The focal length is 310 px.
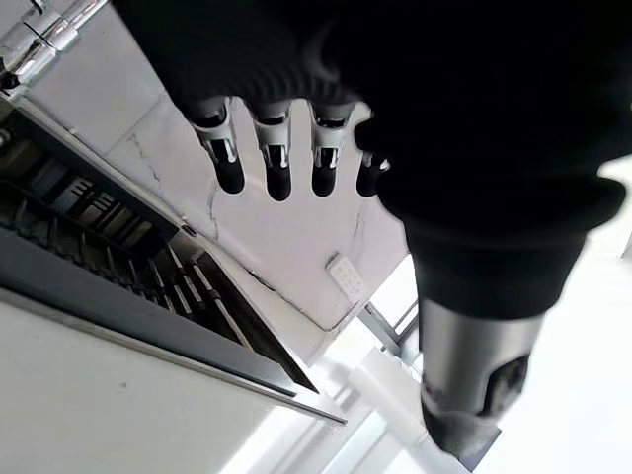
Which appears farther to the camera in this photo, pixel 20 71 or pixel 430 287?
pixel 20 71

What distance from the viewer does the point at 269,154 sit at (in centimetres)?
15.7

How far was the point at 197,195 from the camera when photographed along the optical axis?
61.1cm

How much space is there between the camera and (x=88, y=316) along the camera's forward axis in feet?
0.32

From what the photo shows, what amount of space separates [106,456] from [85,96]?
54.4cm

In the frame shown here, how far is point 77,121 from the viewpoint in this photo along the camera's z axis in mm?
466

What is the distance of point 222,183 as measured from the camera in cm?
16.9

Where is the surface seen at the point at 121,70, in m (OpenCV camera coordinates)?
(-0.305, -0.281, 0.473)

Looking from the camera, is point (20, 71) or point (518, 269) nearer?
point (518, 269)

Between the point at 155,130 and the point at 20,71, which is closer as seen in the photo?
the point at 20,71

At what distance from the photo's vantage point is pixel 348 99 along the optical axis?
0.08m

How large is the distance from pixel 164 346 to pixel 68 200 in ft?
1.24

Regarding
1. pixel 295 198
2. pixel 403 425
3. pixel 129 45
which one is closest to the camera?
pixel 129 45

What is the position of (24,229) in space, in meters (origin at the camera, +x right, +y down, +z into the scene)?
(-0.290, -0.024, 0.301)

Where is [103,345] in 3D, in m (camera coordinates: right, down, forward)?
(-0.068, 0.029, 0.097)

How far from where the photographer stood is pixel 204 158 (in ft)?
1.94

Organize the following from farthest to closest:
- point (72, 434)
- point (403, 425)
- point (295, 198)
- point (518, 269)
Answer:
point (403, 425), point (295, 198), point (72, 434), point (518, 269)

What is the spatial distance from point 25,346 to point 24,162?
38.2 cm

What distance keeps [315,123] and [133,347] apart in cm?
11.2

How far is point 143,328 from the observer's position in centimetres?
11.9

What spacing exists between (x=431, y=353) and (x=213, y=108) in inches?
3.96

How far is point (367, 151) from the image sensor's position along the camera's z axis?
64 millimetres
